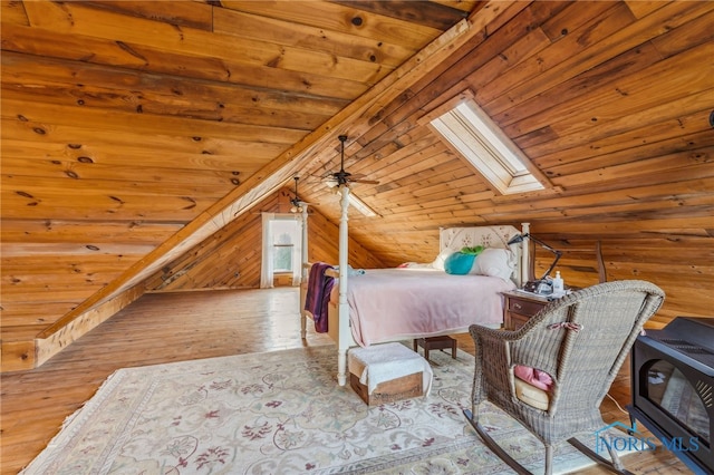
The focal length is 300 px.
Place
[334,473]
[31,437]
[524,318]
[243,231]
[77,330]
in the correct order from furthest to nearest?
[243,231], [77,330], [524,318], [31,437], [334,473]

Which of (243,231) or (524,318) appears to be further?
(243,231)

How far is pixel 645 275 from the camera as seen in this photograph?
9.61 feet

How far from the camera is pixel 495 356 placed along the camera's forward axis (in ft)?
5.50

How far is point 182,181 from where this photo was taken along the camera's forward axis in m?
1.98

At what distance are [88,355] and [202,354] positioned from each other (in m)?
1.20

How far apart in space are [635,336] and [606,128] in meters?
1.32

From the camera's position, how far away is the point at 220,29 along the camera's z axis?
129cm

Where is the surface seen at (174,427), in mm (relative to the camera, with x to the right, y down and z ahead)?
(-1216, 1268, 2027)

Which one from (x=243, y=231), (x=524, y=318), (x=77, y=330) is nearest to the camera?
(x=524, y=318)

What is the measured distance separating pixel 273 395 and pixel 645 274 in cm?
359

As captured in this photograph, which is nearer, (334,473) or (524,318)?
(334,473)

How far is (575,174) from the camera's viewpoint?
2.45 m

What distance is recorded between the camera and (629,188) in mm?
2281

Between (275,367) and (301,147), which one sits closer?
(301,147)

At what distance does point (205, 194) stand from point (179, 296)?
5.22 metres

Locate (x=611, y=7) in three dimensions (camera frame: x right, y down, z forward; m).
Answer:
(1.20, -1.08, 1.43)

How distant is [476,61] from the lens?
2.12 metres

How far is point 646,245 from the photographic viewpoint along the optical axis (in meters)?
2.67

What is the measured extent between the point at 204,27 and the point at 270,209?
6292 mm

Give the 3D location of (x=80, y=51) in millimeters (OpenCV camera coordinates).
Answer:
(-1136, -764, 1251)

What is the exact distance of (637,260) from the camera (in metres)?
2.88

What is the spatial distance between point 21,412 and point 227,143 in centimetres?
248
